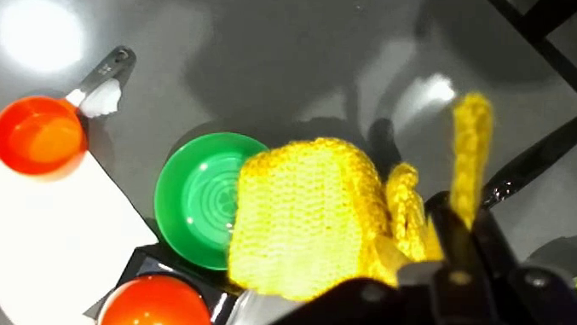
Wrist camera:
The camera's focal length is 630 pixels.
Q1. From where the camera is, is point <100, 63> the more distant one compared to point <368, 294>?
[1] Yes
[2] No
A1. 1

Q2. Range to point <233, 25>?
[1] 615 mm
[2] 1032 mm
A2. 1

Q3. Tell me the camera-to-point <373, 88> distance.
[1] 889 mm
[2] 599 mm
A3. 2

